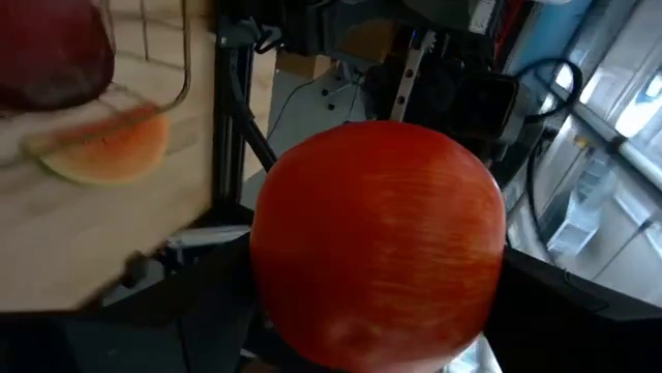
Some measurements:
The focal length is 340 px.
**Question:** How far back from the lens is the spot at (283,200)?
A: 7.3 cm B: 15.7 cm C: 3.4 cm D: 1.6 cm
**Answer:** A

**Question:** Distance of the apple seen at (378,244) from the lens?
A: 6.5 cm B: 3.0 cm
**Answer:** A

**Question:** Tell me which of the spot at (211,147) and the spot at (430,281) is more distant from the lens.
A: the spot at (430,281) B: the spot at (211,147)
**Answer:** B

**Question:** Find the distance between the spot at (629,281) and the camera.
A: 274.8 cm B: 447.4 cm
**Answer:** A

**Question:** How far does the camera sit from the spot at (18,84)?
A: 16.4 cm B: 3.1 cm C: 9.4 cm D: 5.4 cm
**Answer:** A

